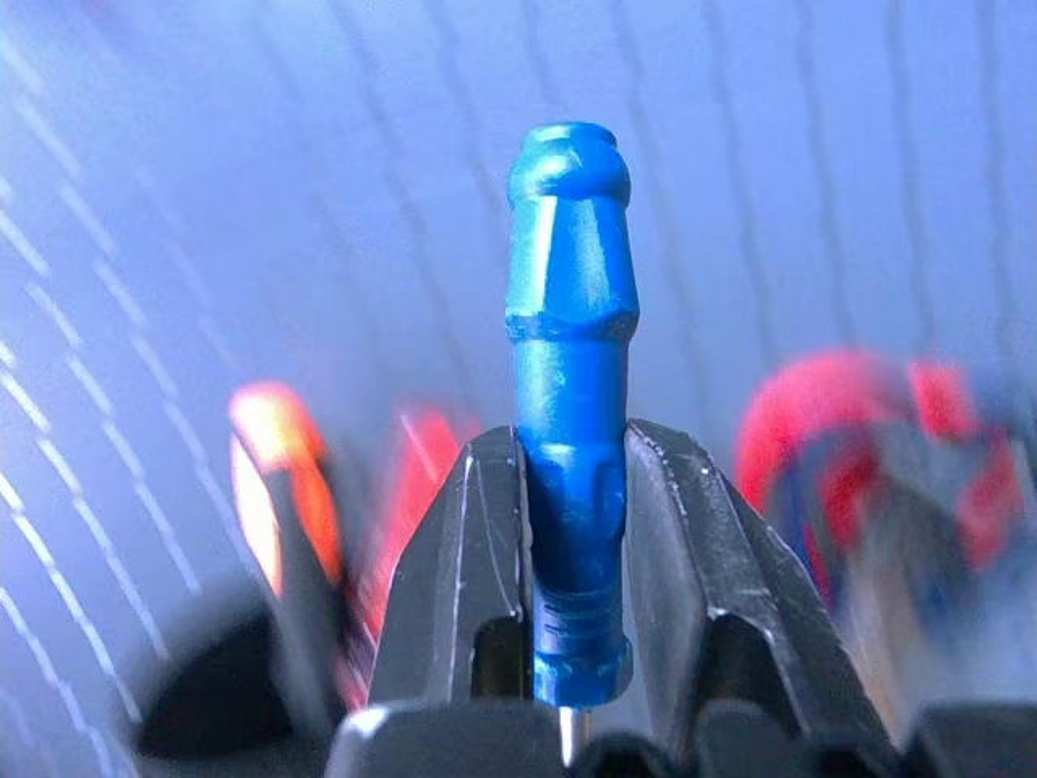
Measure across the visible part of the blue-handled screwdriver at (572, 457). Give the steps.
Real size ≈ 9.1 cm
Edge pixels: (572, 122), (572, 705)
Size in the image = 705 - 122 = 583 px
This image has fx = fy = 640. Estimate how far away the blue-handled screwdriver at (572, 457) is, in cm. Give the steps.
Distance from the camera = focal length · real size / size in the image = 640 · 9.1 / 583 = 10.0 cm
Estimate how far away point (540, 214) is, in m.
0.095
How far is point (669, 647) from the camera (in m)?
0.071
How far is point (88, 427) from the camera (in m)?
0.239
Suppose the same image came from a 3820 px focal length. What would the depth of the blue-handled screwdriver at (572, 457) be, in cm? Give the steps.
Distance from the camera = focal length · real size / size in the image = 3820 · 9.1 / 583 = 59.6 cm
